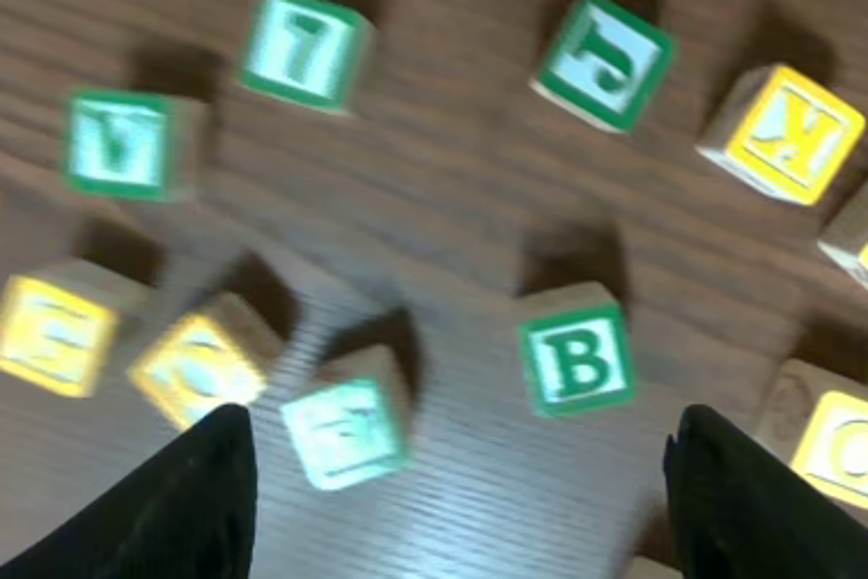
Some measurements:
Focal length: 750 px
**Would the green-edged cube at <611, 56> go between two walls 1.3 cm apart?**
Nope.

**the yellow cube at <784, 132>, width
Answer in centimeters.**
3.6 cm.

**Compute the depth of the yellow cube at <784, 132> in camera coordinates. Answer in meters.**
0.211 m.

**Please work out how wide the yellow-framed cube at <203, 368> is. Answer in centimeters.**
4.1 cm.

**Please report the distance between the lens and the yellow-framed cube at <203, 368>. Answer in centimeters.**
22.3 cm.

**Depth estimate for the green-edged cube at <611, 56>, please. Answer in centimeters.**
21.1 cm.

